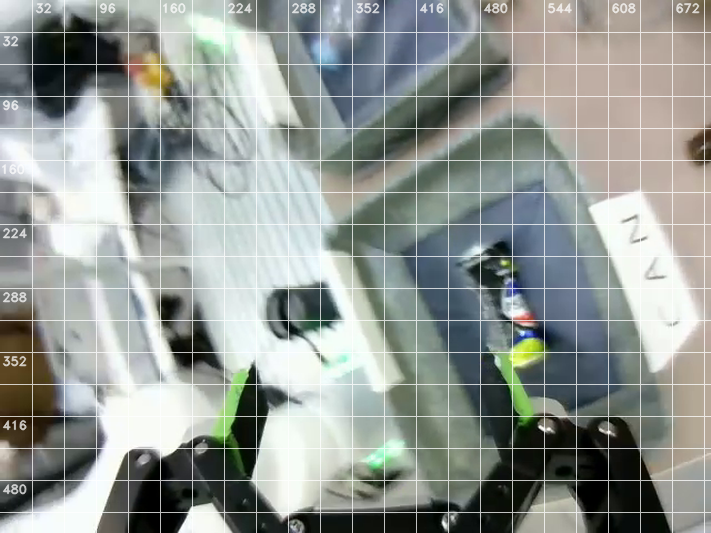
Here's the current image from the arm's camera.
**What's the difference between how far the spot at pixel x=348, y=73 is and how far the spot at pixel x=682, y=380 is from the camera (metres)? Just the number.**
0.203

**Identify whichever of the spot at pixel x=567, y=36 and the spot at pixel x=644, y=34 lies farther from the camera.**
spot at pixel x=567, y=36

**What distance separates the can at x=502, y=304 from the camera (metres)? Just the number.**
0.329

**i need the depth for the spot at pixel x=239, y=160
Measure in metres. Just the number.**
0.679

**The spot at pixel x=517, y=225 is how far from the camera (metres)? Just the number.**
0.325

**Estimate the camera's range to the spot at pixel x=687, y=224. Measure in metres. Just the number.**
0.259

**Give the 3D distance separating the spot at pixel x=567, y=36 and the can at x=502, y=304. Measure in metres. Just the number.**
0.281

